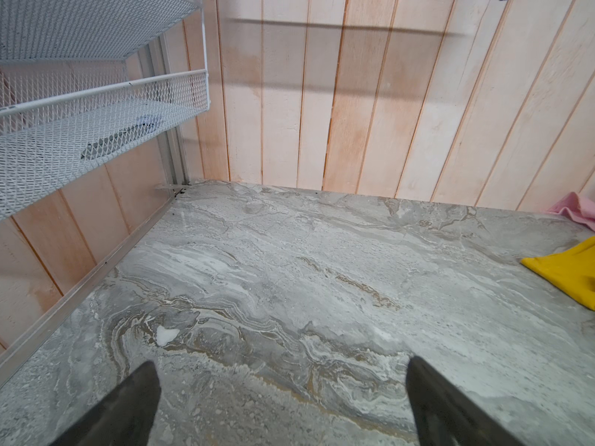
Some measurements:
Work out whether point (279, 127) or point (285, 318) is the more distant one.
(a) point (279, 127)
(b) point (285, 318)
=> a
checking depth order, point (467, 210) or point (98, 294) nearer the camera?
(a) point (98, 294)
(b) point (467, 210)
=> a
how far away is point (201, 296) from the camera in this shot
(a) 3.8 centimetres
(b) 25.4 centimetres
(c) 13.5 centimetres
(d) 7.2 centimetres
=> b
Estimate the distance between the camera and point (370, 35).
(a) 7.7 centimetres
(b) 3.5 centimetres
(c) 16.9 centimetres
(d) 37.0 centimetres
=> d
Distance of point (135, 134) from the lens?
(a) 15.5 centimetres
(b) 37.9 centimetres
(c) 24.3 centimetres
(d) 59.3 centimetres
=> c
